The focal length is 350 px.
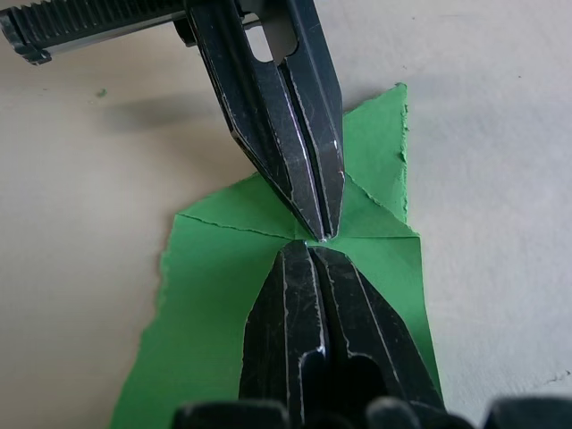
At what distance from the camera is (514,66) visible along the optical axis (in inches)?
5.58

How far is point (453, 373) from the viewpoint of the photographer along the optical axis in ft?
0.31

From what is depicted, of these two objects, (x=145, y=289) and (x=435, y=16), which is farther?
(x=435, y=16)

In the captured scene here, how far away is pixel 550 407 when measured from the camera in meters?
0.04

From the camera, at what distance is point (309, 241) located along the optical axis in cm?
10.7

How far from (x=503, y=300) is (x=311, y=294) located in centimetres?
6.8

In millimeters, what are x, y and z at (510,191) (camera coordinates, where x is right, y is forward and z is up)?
(76, 117, 7)

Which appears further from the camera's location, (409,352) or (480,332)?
(480,332)

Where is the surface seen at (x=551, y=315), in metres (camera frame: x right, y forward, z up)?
(0.077, 0.100, -0.030)

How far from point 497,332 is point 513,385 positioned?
1.4 cm

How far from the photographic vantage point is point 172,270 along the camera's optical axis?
0.10m

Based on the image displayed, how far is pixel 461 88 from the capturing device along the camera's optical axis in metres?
0.14

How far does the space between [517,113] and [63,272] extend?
0.17 meters

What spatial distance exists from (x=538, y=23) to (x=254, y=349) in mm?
182

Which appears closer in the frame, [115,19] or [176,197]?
[115,19]

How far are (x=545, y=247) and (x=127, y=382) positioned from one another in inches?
5.11

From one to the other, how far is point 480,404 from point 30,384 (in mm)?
119

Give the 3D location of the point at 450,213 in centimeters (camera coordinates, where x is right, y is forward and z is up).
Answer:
(5.3, 11.3, 0.0)

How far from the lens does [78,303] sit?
0.10m

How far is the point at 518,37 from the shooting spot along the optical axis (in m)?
0.15

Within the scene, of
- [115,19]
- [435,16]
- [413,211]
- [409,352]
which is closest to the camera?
[409,352]

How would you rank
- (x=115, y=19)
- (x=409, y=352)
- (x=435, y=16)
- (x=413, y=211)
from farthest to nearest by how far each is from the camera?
(x=435, y=16) > (x=413, y=211) > (x=115, y=19) > (x=409, y=352)

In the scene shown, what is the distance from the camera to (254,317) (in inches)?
2.70
